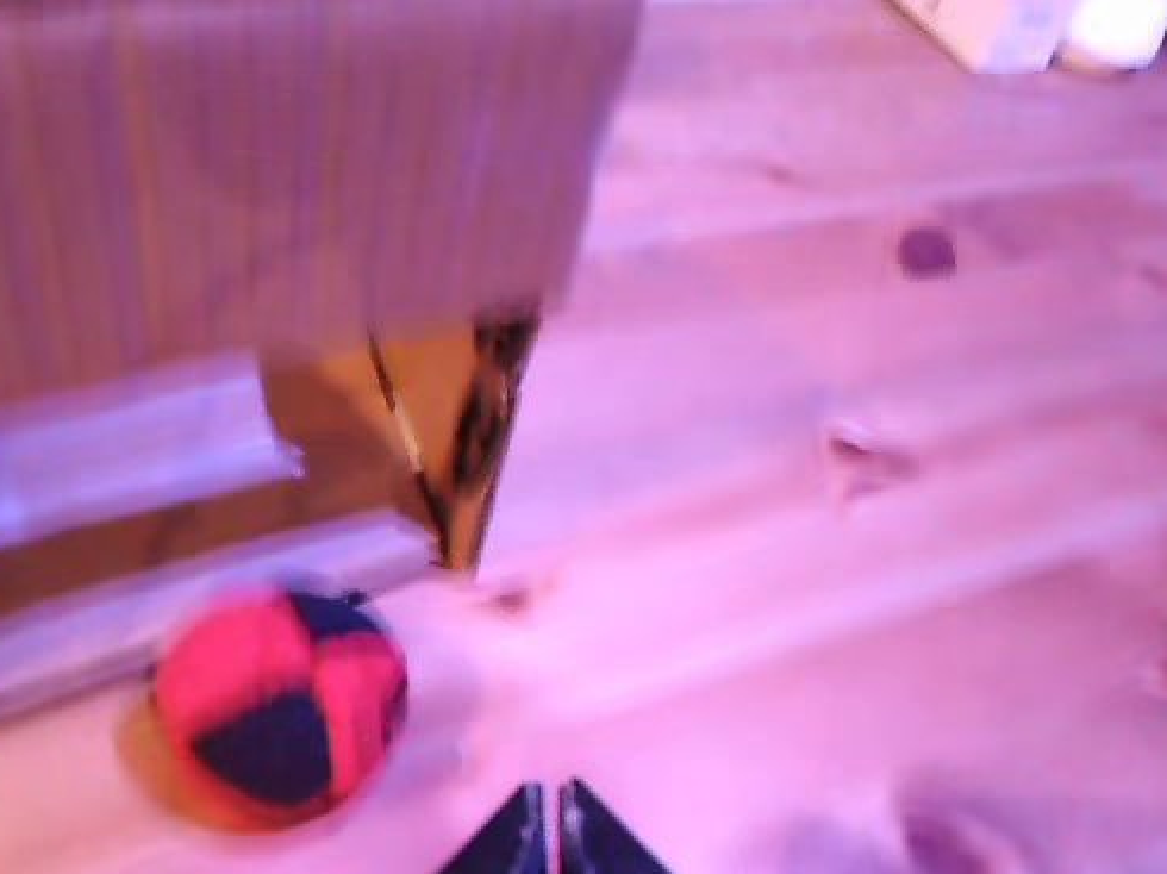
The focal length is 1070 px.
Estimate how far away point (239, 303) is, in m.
0.189
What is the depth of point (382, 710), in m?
0.250
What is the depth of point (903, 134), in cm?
51.9
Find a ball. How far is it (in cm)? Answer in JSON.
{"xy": [279, 689], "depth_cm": 23.9}
